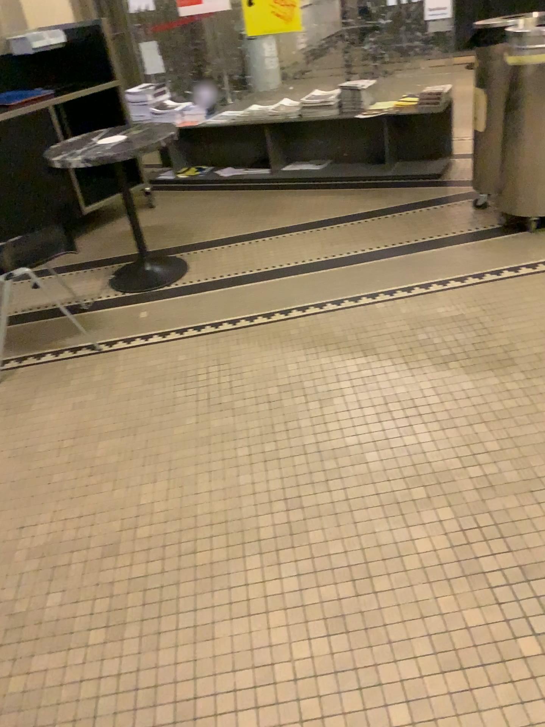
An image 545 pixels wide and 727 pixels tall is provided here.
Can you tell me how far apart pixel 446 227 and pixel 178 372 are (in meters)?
1.74

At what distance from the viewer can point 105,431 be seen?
2.17 meters

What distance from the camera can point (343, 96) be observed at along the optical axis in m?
4.14

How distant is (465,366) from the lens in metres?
2.19

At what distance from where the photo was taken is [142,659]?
1409 mm

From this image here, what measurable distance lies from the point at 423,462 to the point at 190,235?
2376 mm

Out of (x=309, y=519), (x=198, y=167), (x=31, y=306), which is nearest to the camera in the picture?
(x=309, y=519)

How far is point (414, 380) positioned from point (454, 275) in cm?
84

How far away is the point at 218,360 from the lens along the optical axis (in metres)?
2.46

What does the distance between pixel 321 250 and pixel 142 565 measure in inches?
81.8

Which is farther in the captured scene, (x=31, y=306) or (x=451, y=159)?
(x=451, y=159)

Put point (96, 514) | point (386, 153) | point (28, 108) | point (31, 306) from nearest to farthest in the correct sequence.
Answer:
point (96, 514), point (31, 306), point (28, 108), point (386, 153)

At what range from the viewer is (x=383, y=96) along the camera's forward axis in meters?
4.09

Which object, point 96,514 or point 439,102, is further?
point 439,102

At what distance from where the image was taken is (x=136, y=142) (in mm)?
2969

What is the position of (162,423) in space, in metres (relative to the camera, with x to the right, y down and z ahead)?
(-0.39, 0.24, 2.16)

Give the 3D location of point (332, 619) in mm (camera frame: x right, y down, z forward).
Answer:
(144, 620, 1418)

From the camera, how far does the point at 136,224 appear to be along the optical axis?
3.26 m

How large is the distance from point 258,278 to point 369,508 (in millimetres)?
1644

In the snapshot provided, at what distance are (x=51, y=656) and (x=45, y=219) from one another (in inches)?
111

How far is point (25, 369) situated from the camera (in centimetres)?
266

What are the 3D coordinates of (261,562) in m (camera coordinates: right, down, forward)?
(-0.03, 0.54, 1.59)

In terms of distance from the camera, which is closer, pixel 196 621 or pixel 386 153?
pixel 196 621
